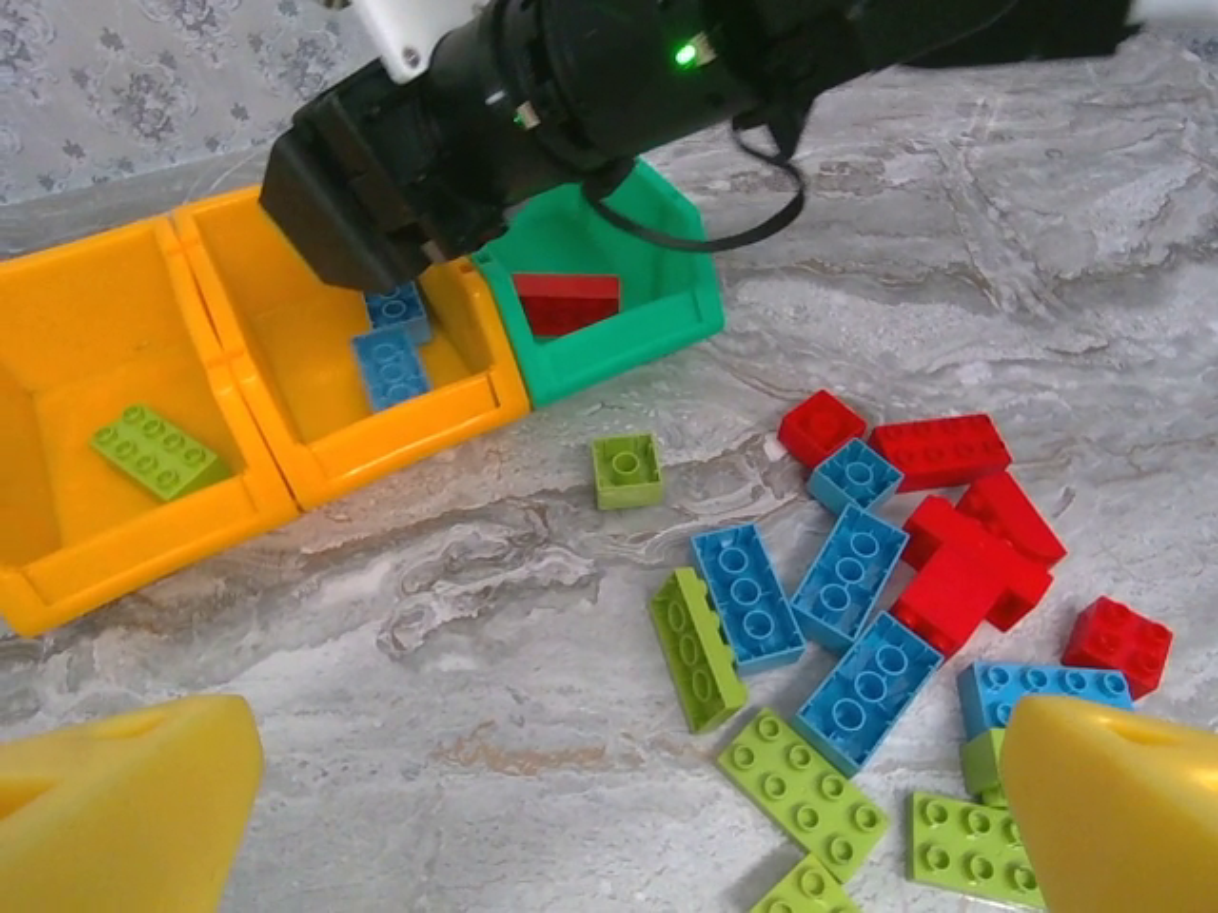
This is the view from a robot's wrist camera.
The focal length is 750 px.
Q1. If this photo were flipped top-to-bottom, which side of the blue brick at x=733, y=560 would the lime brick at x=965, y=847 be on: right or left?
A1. right

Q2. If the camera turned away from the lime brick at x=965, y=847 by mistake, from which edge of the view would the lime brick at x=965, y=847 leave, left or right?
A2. right

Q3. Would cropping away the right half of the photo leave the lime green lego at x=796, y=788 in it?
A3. no

